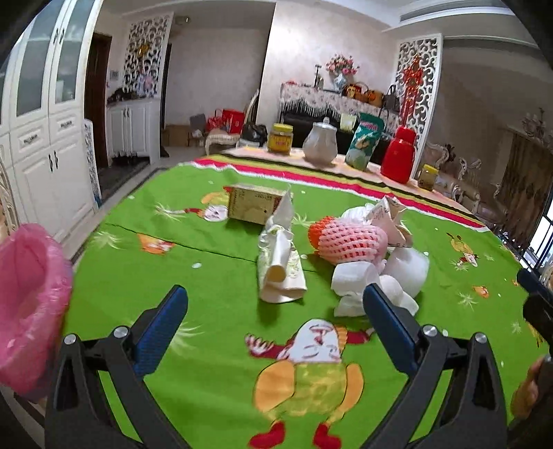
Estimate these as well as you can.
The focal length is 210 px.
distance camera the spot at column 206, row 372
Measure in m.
0.146 metres

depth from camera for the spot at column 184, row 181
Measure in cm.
45.3 centimetres

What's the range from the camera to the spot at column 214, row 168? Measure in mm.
539 millimetres

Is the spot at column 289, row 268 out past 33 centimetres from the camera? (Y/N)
N

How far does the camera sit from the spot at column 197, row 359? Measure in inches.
6.1 inches

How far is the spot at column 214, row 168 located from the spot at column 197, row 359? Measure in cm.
48.2 centimetres

